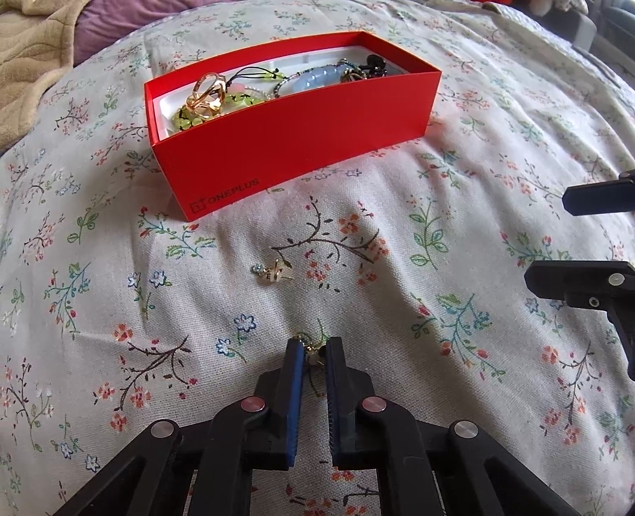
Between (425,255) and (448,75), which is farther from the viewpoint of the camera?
(448,75)

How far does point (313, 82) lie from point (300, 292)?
0.133 metres

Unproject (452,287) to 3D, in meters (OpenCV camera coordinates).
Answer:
(0.066, 0.010, 0.133)

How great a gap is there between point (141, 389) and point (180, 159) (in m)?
0.108

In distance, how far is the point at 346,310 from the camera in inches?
5.04

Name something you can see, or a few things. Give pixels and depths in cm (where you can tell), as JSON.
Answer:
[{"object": "small gold earring", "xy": [312, 351], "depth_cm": 12.0}, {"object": "blue bracelet", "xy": [317, 77]}, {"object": "red box", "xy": [294, 158], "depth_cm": 15.8}, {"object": "gold ring", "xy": [206, 92]}]

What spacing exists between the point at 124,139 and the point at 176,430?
236mm

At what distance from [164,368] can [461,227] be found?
0.168 m

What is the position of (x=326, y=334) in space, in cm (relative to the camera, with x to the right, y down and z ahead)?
(0.4, 2.9, 12.3)

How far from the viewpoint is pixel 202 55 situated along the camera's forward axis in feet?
0.824

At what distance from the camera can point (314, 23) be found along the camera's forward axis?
289 mm

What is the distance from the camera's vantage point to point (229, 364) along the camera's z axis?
11.5 centimetres

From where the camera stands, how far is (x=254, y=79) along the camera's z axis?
0.558ft

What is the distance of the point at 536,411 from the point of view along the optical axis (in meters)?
0.095

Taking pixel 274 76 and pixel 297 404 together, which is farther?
pixel 274 76

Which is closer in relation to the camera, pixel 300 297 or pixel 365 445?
pixel 365 445

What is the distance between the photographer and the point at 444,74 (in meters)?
0.247

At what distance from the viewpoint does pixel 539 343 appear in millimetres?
113
